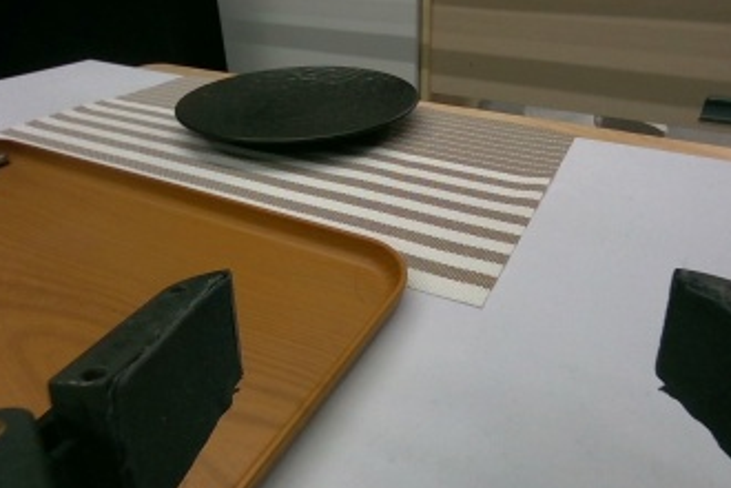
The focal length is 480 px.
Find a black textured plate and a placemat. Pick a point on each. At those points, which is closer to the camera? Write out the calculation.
Black textured plate: at (297, 105), depth ≈ 44.4 cm
Placemat: at (435, 187), depth ≈ 32.9 cm
Comparison: 32.9 < 44.4
Closer: placemat
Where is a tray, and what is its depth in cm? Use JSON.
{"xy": [69, 236], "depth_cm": 27.0}
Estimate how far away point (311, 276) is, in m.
0.242
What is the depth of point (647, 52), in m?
1.233
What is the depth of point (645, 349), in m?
0.207
